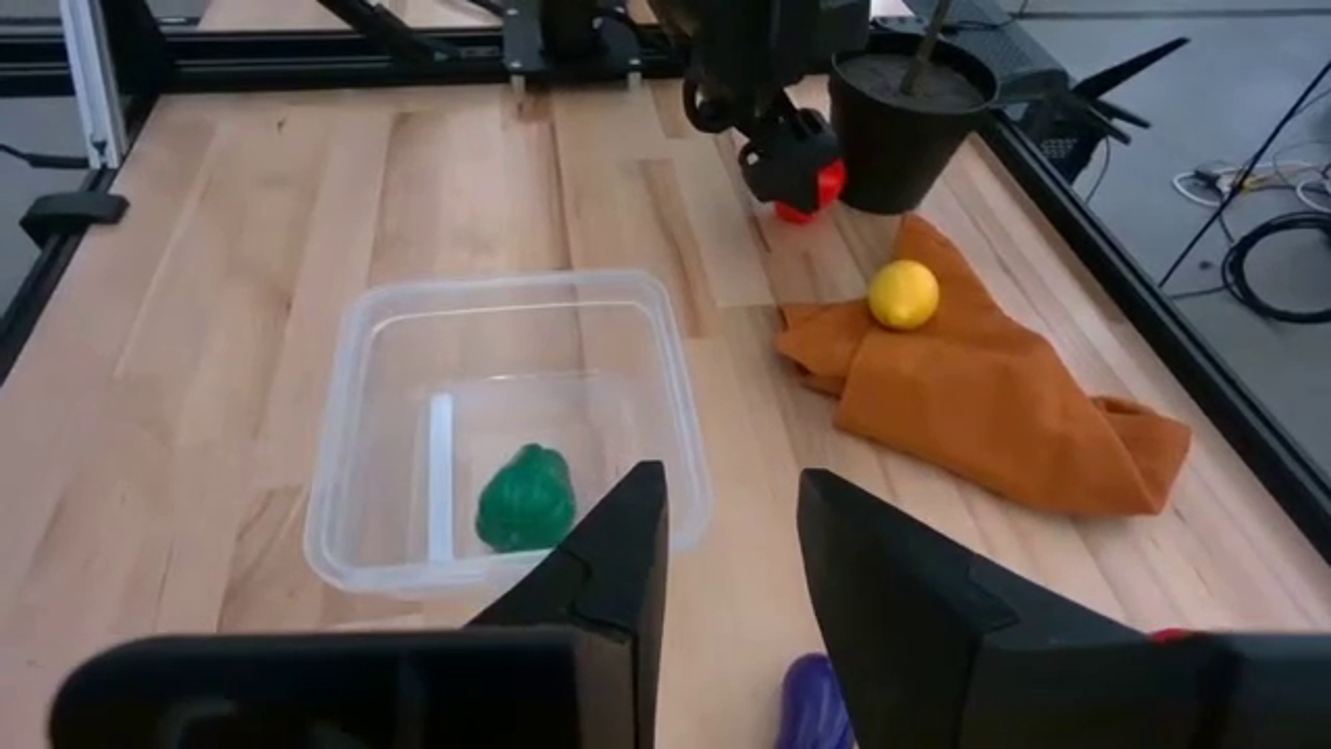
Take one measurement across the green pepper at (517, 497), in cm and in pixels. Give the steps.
True span ~ 4.2 cm
Edge pixels: (480, 501), (572, 493)
Span in pixels = sqrt((572 - 480)**2 + (501 - 493)**2) = 92 px
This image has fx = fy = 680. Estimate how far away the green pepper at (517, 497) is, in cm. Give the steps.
Distance from the camera = focal length * true span / span in pixels = 680 * 4.2 / 92 = 31.0 cm
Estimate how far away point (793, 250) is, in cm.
50.6
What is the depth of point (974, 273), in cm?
47.1
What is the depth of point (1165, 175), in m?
2.098
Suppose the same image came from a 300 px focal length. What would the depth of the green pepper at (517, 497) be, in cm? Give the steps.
Distance from the camera = focal length * true span / span in pixels = 300 * 4.2 / 92 = 13.7 cm
